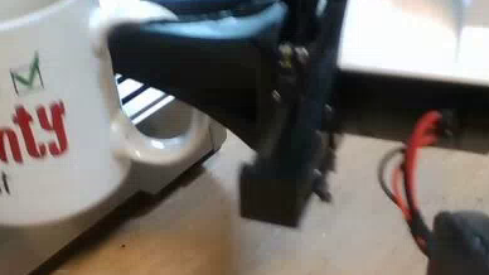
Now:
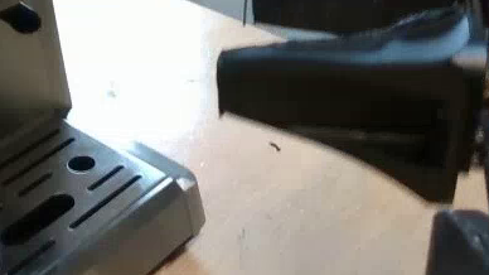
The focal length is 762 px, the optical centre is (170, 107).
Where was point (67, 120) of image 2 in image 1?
hidden
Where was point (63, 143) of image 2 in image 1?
hidden
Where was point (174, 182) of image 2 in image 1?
hidden
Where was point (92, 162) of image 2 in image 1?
hidden
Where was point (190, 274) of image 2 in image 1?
[210, 193]
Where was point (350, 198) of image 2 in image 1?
hidden
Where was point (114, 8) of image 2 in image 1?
out of view
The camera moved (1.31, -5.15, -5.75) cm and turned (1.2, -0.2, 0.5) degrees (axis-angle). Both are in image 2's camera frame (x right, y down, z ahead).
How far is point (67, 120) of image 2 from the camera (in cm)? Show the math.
In image 1: hidden, so can't triangulate
Depth by eye ≈ 56.0 cm
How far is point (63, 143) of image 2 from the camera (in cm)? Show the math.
In image 1: hidden, so can't triangulate
Depth by eye ≈ 53.5 cm
